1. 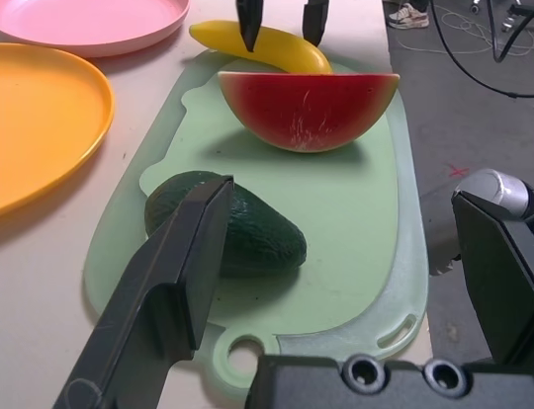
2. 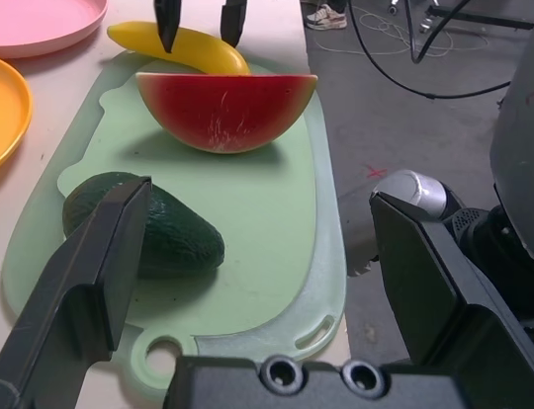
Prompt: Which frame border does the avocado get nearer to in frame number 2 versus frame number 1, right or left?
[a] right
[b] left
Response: [b] left

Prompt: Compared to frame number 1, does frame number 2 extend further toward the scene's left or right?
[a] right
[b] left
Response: [a] right

